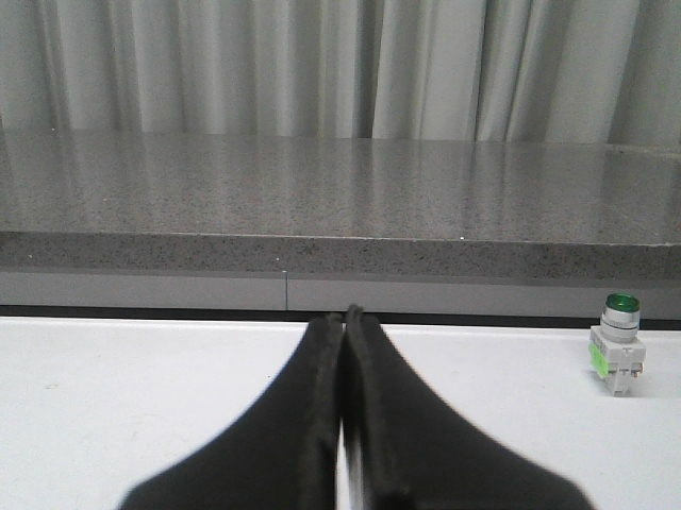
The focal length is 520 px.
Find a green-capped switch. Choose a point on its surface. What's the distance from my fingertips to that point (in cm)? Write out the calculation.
Where the fingertips would meet: at (339, 382), depth ≈ 11.6 cm
Green-capped switch: at (617, 344), depth ≈ 42.5 cm
Ahead = object depth − fingertip depth = 42.5 − 11.6 = 30.9 cm
Right of the fingertips ≈ 22.2 cm
Down from the fingertips ≈ 5.6 cm
Straight-line distance = √(ahead² + right² + down²) = √(30.9² + 22.2² + 5.6²) = 38.5 cm
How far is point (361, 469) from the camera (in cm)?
8.3
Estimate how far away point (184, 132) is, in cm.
108.7
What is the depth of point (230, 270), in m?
0.510
